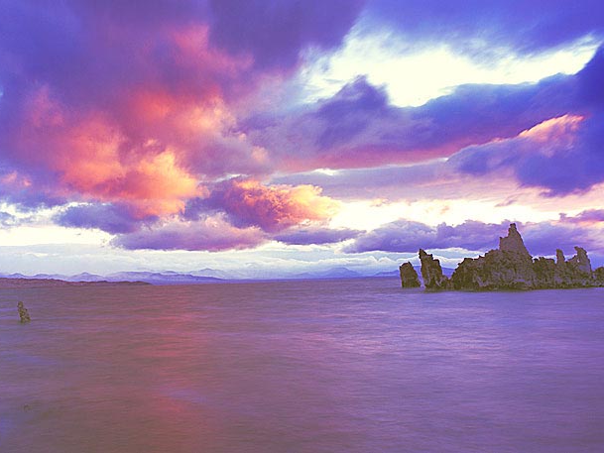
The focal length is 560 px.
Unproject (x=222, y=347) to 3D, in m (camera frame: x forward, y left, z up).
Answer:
(33.83, 4.87, -7.27)

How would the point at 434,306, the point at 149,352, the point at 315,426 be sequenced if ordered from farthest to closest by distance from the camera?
1. the point at 434,306
2. the point at 149,352
3. the point at 315,426

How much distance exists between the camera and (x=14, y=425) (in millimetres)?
13886

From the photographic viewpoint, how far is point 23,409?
621 inches

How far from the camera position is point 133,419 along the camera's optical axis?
50.6 feet

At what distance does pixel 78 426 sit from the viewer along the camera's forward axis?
46.8ft

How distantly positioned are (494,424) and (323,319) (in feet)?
133

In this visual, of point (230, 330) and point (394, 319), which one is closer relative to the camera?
point (230, 330)

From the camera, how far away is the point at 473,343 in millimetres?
36911

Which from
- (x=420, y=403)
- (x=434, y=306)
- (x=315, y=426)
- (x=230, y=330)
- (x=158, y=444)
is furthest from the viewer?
(x=434, y=306)

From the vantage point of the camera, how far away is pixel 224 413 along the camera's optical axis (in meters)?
16.7

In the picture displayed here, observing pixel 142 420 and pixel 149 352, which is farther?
pixel 149 352

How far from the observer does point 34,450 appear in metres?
11.9

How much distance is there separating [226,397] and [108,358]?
1237cm

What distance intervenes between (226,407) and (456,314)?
47.9m

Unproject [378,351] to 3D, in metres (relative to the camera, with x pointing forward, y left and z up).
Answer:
(32.85, -3.76, -6.79)

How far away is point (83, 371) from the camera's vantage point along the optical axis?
78.3ft

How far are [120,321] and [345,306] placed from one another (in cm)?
3431

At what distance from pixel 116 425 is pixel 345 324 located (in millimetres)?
37554

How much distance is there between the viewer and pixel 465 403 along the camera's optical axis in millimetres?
19263

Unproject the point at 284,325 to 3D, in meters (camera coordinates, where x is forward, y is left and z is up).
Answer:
(49.68, 1.86, -8.50)

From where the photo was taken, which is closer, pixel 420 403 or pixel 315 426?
pixel 315 426

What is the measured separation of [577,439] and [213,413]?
8938 mm
